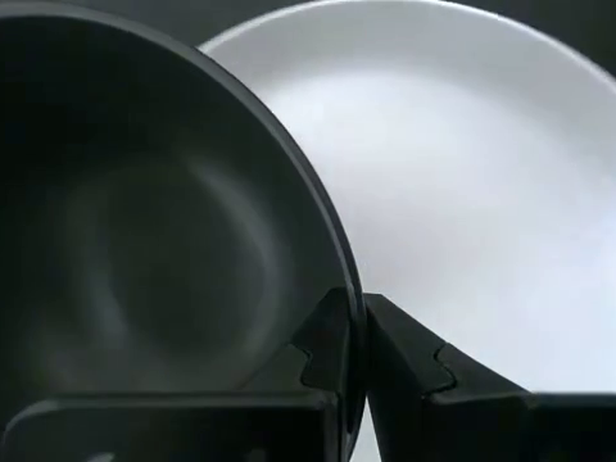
[request] Looking at this photo, would you say the point at (330, 162) is nearer to the camera than the point at (193, 218)? Return a boolean.
[reply] false
[request] Check which of the point at (394, 27) and the point at (281, 248) is farther from the camera.
[reply] the point at (394, 27)
[request] Along the viewing direction, how far away is the point at (462, 356)?
[reply] 2.7in
[request] The point at (42, 51) — depth?
[reply] 4.0in
[request] I'd like the distance from the camera to the point at (135, 95).
[reply] 4.5in
[request] What is the distance between the point at (462, 356) and the point at (281, 248), measured point to point?
[reply] 2.6in
